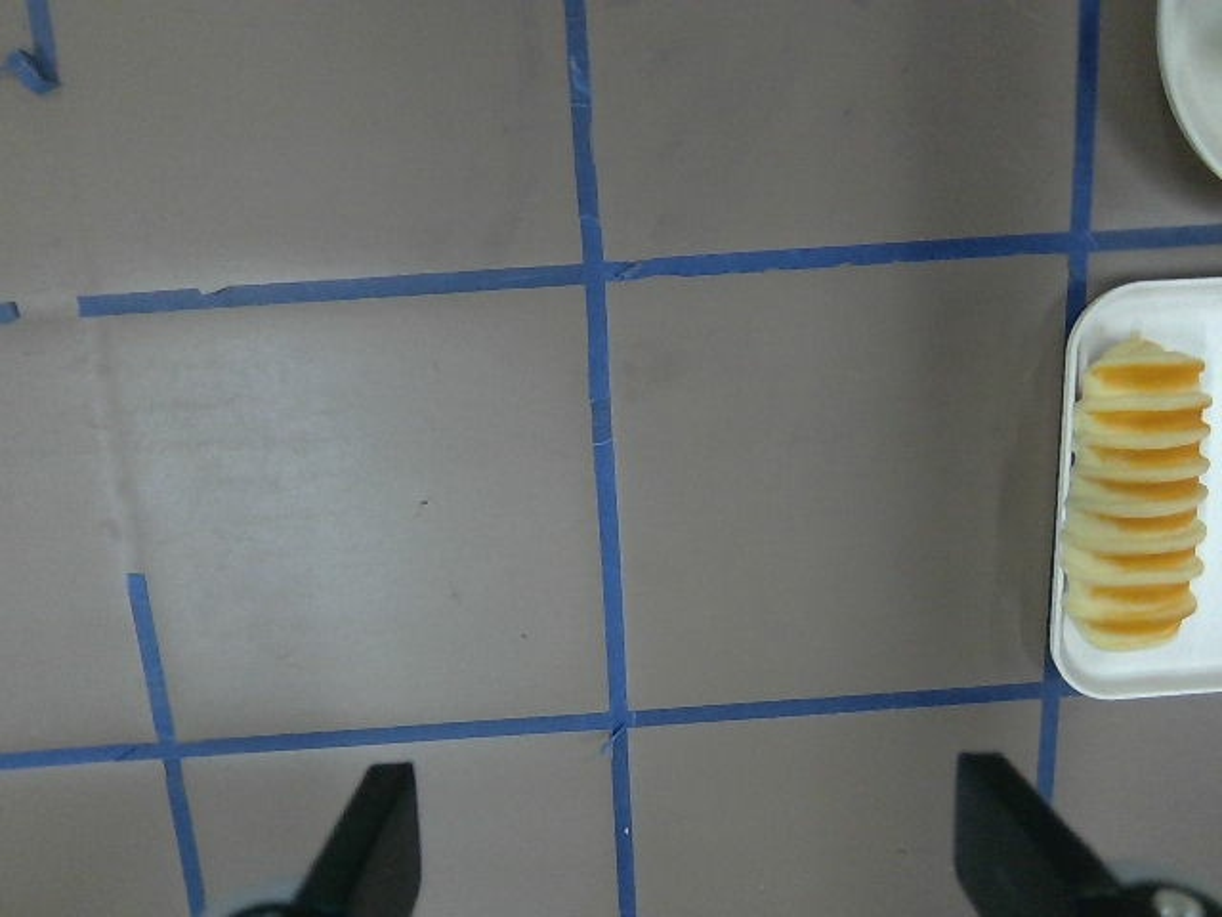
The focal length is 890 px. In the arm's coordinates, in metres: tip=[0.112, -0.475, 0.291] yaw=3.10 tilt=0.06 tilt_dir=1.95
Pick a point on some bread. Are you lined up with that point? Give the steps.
Bread: at (1131, 535)
Going straight down, the gripper lands at: (625, 477)
Gap right in the image ≈ 0.238 m
Gap up in the image ≈ -0.026 m
Image right, in the arm's axes = (cos(yaw), sin(yaw)) = (cos(3.10), sin(3.10)) = (-0.999, 0.042)
Image up, in the arm's axes = (-sin(yaw), cos(yaw)) = (-0.042, -0.999)
Move = gap right × image right + gap up × image up = 0.238 × (-0.999, 0.042) + (-0.026) × (-0.042, -0.999) = (-0.237, 0.036) m
Goal = tip + move = (0.112, -0.475) + (-0.237, 0.036) = (-0.125, -0.439) m
Distance to move = √((-0.237)² + 0.036²) = 0.240 m
Lined up (within 0.02 m)? 0.240 ≥ 0.02, so no
